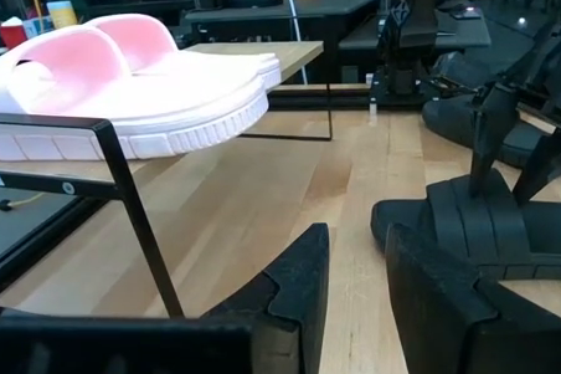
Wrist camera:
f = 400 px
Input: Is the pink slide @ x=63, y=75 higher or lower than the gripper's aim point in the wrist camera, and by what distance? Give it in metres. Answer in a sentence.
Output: Shift 0.024 m up to line up.
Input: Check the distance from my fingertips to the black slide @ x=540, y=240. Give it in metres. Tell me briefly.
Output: 0.278 m from the fingertips.
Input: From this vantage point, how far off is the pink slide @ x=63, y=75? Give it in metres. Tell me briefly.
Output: About 0.278 m from the camera.
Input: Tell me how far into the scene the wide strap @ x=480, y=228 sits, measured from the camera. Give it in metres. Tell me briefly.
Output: Somewhere near 0.322 m.
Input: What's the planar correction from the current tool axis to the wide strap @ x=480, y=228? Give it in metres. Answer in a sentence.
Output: In the tool frame, pointing the fingers straight at the wide strap @ x=480, y=228 calls for a shift of 0.116 m to the right and 0.097 m down.
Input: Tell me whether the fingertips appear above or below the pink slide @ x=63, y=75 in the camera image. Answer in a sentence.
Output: The fingertips appear below the pink slide @ x=63, y=75 in the camera image.
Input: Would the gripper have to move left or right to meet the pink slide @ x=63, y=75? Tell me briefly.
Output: Left for the pink slide @ x=63, y=75.
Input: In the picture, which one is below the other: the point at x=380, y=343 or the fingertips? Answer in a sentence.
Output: The point at x=380, y=343 appears below the fingertips in the picture.
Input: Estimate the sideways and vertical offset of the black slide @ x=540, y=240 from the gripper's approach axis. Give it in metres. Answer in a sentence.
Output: Go 0.168 m to the right and 0.109 m down.
